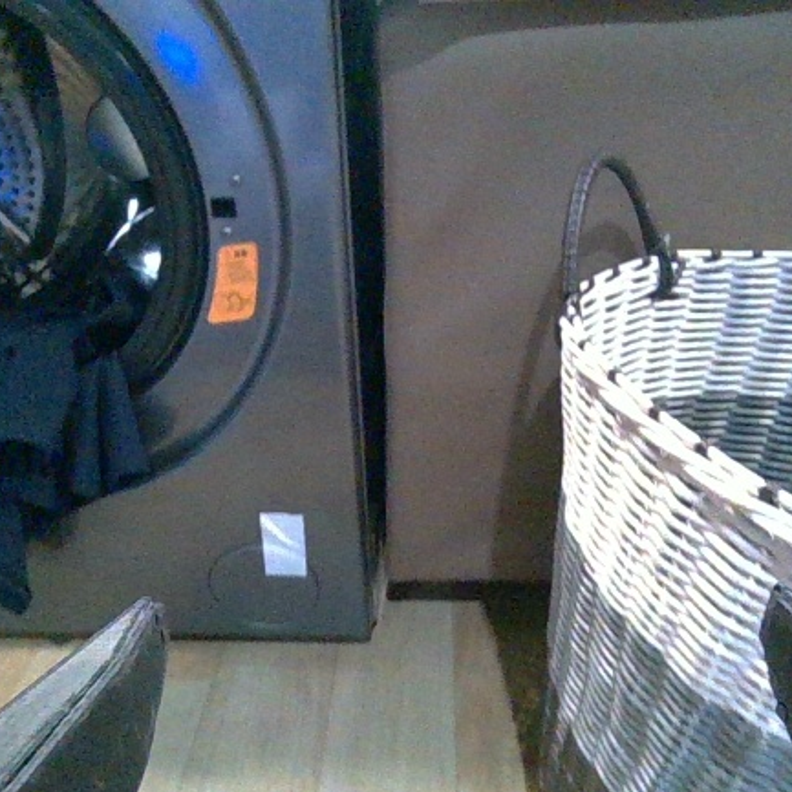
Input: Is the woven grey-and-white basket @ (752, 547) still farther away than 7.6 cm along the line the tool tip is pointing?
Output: Yes
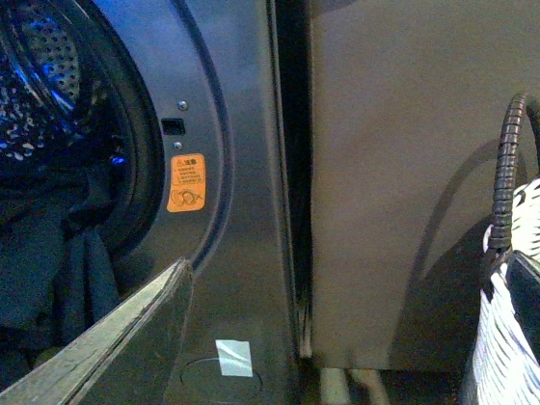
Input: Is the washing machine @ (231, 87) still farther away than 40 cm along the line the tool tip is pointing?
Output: No
